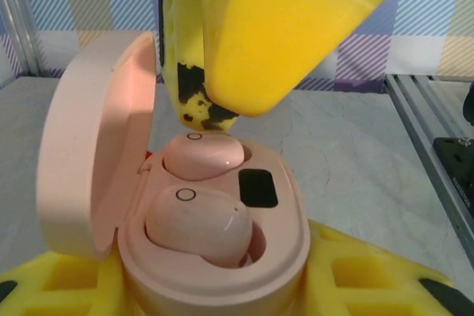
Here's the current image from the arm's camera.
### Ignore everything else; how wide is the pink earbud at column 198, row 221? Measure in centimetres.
I'd say 1.3 centimetres.

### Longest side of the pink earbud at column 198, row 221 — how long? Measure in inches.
0.8 inches or so.

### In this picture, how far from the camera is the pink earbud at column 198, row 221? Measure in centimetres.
It's about 6.4 centimetres away.

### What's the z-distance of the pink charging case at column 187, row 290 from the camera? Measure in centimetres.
Approximately 5.7 centimetres.

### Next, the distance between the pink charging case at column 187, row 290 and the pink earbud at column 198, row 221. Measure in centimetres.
1.2 centimetres or so.

